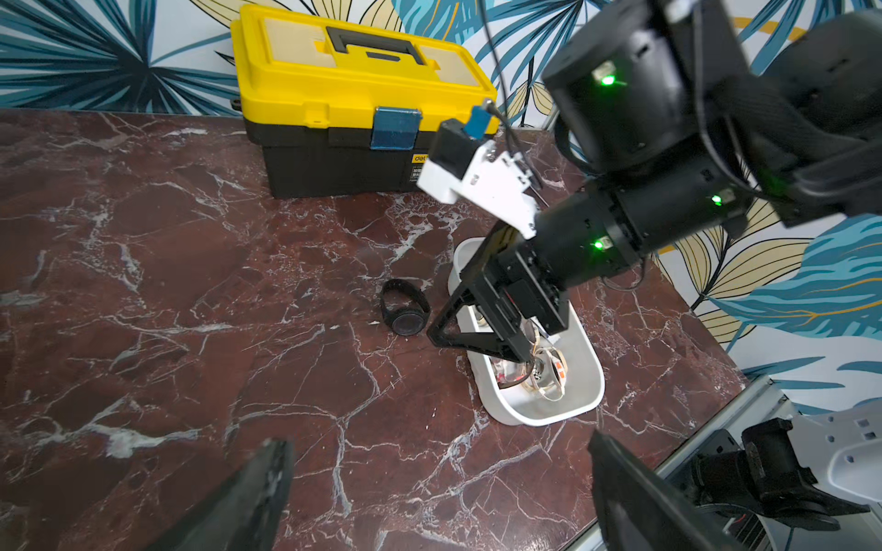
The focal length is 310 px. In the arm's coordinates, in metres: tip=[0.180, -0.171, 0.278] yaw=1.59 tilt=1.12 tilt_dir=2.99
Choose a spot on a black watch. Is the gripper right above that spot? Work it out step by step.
Black watch: at (405, 320)
Going straight down, the gripper lands at: (347, 492)
Offset right in the picture ≈ 0.039 m
Offset up in the picture ≈ 0.167 m
Picture right, in the arm's axes = (cos(yaw), sin(yaw)) = (cos(1.59), sin(1.59)) = (-0.019, 1.000)
Picture up, in the arm's axes = (-sin(yaw), cos(yaw)) = (-1.000, -0.019)
Move = offset right · picture right + offset up · picture up = 0.039 · (-0.019, 1.000) + 0.167 · (-1.000, -0.019) = (-0.168, 0.036) m
Target = tip + move = (0.180, -0.171) + (-0.168, 0.036) = (0.012, -0.135) m
Length of the move = √((-0.168)² + 0.036²) = 0.172 m
Lined up (within 0.02 m)? 0.172 ≥ 0.02, so no
